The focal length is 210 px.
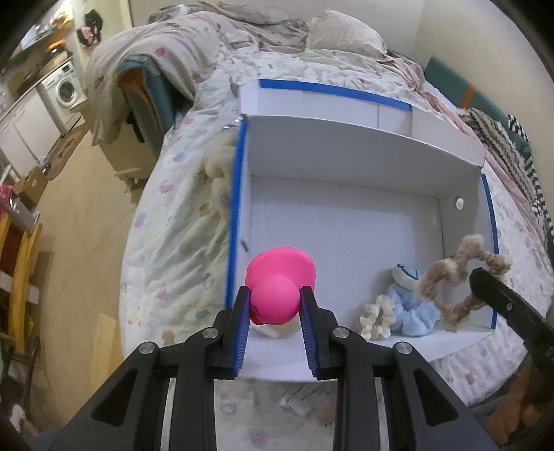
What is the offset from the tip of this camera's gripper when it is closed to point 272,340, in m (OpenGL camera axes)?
(-0.003, -0.090, -0.105)

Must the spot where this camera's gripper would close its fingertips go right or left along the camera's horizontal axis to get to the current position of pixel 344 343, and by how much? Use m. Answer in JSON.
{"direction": "right", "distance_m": 0.027}

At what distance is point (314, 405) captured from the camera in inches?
7.90

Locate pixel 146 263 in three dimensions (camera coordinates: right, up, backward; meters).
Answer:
(-0.190, -0.040, -0.274)

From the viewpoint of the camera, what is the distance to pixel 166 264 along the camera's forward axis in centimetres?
27.3

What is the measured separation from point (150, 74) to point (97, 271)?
862mm

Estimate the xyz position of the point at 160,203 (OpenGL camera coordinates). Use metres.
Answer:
(-0.181, 0.051, -0.301)

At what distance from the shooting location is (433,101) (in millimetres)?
647

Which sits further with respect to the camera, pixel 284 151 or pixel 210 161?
pixel 210 161

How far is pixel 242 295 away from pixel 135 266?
25.6cm

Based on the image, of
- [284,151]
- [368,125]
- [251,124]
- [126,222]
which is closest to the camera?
[251,124]

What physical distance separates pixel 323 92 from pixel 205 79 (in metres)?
0.299

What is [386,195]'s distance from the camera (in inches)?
11.58

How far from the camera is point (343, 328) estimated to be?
0.261 ft

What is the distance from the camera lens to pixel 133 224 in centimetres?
29.5

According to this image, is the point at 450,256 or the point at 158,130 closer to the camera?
the point at 450,256

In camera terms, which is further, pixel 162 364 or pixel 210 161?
pixel 210 161

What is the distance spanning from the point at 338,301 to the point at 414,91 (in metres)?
1.038

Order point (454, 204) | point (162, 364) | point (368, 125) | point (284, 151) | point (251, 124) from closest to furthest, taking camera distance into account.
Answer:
point (162, 364), point (251, 124), point (284, 151), point (454, 204), point (368, 125)

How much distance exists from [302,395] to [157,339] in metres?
0.197

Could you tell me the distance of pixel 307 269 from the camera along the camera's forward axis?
4.95 inches

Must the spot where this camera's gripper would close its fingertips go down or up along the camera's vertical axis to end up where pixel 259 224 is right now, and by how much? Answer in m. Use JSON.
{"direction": "up", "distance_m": 0.050}

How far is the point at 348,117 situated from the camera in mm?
360

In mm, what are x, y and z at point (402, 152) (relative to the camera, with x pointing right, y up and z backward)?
(149, 97, -203)

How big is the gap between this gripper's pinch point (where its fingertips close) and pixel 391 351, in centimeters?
8.0

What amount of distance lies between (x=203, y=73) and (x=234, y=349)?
0.625m

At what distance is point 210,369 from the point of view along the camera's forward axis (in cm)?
6.4
